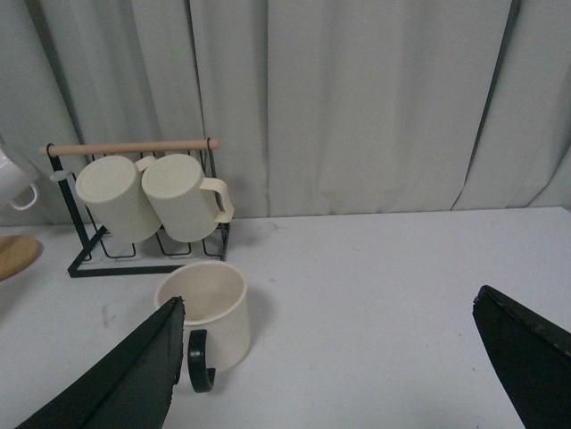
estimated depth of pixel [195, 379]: 302mm.
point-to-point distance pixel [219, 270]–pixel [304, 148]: 250mm.
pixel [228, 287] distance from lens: 399mm.
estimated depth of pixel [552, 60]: 482mm.
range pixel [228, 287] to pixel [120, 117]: 306mm.
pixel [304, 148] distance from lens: 552mm.
